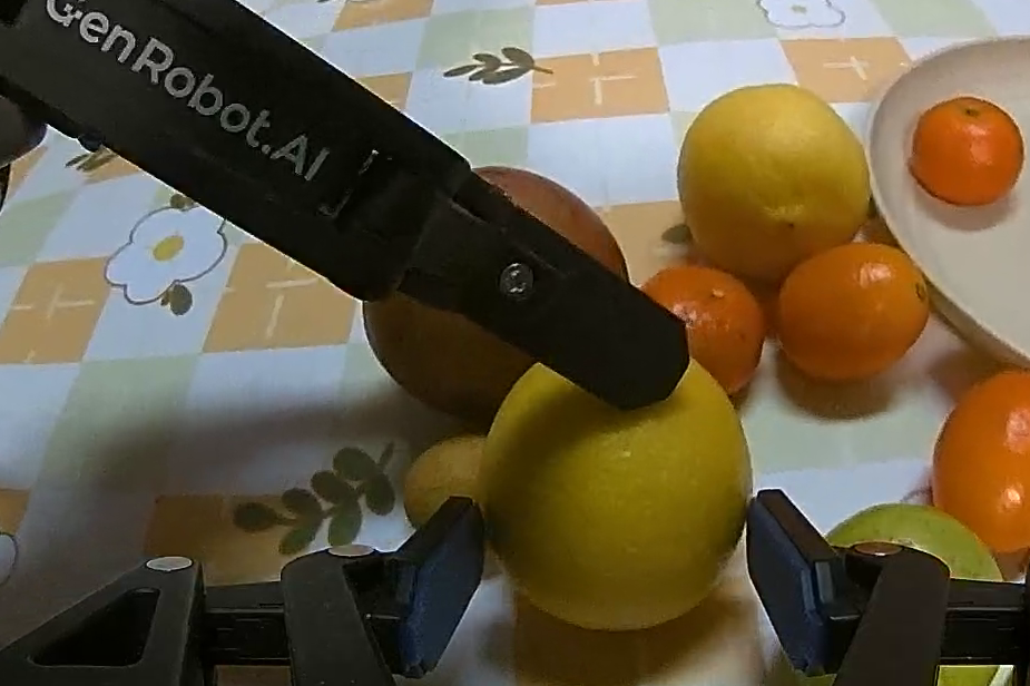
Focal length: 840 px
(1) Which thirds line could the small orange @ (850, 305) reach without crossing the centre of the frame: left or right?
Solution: right
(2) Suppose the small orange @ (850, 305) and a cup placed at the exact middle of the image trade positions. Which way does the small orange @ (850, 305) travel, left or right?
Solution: left
